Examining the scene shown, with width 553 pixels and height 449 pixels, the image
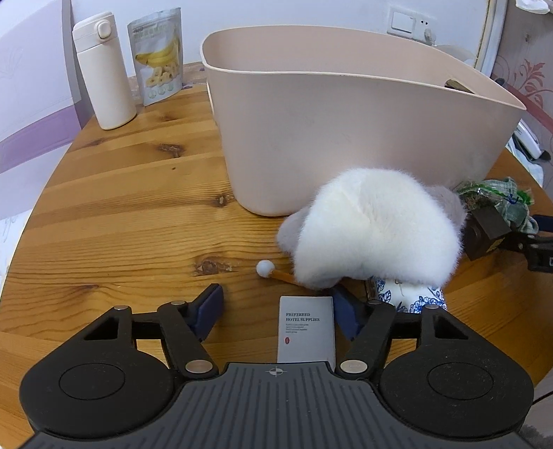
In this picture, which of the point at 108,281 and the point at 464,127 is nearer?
the point at 464,127

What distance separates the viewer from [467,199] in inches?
7.22

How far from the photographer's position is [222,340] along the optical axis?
0.484ft

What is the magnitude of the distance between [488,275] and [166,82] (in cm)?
50.2

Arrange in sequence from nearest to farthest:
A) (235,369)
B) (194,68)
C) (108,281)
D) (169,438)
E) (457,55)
(169,438)
(235,369)
(108,281)
(457,55)
(194,68)

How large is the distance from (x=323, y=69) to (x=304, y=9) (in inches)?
14.29

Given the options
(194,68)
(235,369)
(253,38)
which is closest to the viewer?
(235,369)

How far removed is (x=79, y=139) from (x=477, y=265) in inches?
21.18

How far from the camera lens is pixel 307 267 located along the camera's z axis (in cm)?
14.5

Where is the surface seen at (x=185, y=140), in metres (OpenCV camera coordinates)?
(-0.108, -0.100, 0.287)

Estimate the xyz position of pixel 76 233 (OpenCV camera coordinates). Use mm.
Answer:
(-192, 8, 199)

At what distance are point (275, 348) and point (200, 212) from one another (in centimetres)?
12.7

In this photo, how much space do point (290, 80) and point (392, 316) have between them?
4.37 inches

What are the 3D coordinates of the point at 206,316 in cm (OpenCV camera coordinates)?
(-3.3, 4.3, 11.4)

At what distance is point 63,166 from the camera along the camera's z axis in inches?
10.77

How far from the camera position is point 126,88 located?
0.994ft

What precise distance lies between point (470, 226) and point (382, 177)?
4.14 inches

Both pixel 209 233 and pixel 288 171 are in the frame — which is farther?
pixel 209 233

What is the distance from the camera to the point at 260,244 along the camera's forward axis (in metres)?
0.19

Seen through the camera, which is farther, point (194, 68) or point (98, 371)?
point (194, 68)

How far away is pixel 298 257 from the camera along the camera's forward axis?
0.15 meters

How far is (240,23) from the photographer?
1.548 feet

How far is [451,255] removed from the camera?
112 mm
